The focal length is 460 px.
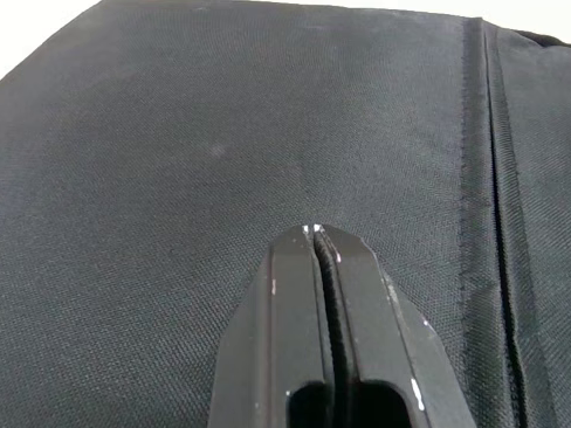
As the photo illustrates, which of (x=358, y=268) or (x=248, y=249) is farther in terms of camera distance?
(x=248, y=249)

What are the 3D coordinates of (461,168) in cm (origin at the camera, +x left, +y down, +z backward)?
(-5.4, -1.4, -14.2)

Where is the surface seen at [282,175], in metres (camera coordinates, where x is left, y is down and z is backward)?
(0.001, -0.011, -0.138)

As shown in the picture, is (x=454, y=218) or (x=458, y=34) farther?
(x=458, y=34)

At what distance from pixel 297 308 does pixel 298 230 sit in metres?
0.023

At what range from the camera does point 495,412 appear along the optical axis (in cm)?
8.8

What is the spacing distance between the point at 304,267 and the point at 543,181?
0.316 ft

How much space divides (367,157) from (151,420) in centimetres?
9.5

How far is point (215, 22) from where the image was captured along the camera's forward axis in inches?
9.04

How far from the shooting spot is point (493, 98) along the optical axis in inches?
6.93

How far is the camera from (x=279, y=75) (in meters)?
0.191

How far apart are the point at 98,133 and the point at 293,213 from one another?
83 mm

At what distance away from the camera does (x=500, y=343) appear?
97 mm

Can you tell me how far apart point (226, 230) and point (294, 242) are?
4.2 centimetres

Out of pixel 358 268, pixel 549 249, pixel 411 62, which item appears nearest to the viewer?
pixel 358 268

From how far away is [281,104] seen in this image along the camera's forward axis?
0.172 m

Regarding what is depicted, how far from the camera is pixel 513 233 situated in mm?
120

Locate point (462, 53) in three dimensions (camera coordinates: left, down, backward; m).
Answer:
(-0.078, -0.071, -0.203)

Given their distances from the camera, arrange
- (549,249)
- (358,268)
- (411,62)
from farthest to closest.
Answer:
(411,62) > (549,249) > (358,268)

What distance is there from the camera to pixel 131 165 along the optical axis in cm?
14.4

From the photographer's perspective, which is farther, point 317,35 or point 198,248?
point 317,35

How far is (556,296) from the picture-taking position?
10.6 centimetres

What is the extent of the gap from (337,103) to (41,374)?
0.420ft
